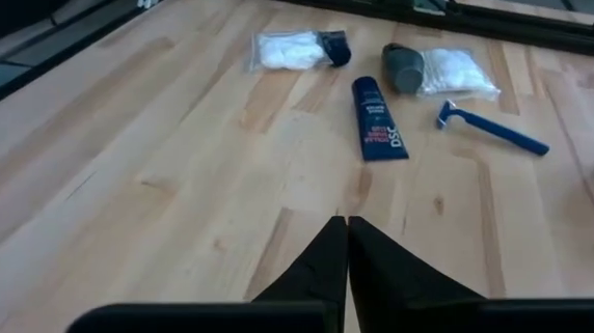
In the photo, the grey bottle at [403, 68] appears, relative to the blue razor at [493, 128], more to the left.
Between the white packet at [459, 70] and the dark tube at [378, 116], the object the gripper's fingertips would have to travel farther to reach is the white packet.
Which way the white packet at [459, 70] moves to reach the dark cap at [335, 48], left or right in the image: left.
